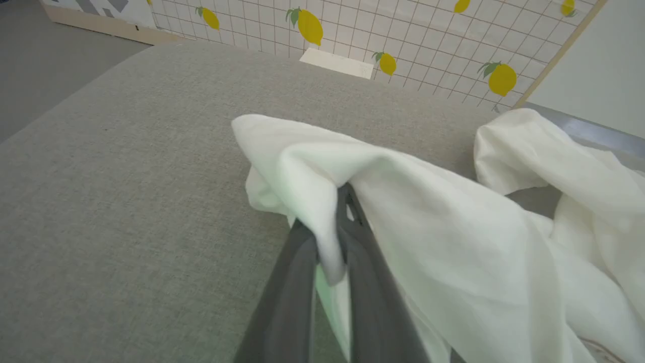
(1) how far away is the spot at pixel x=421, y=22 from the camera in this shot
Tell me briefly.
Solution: The distance between the lens and the spot at pixel x=421, y=22 is 66.5 centimetres.
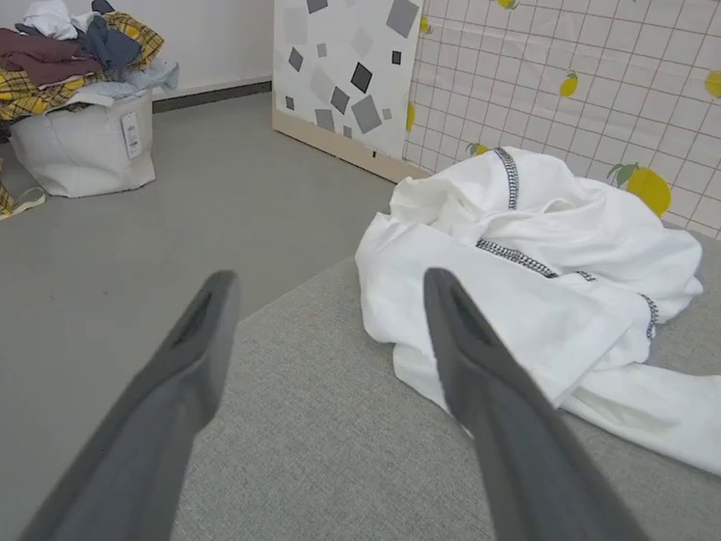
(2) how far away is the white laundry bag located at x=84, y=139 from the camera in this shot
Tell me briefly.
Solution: The distance between the lens and the white laundry bag located at x=84, y=139 is 105.4 centimetres.
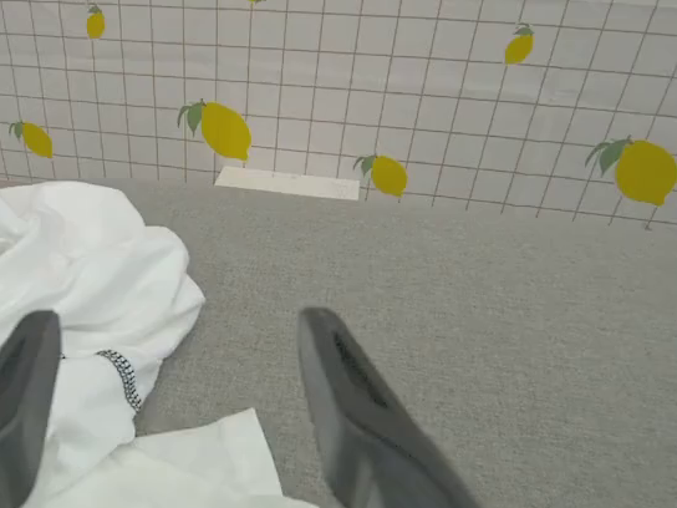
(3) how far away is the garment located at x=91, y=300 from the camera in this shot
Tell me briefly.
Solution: The distance between the lens and the garment located at x=91, y=300 is 25.0 centimetres.
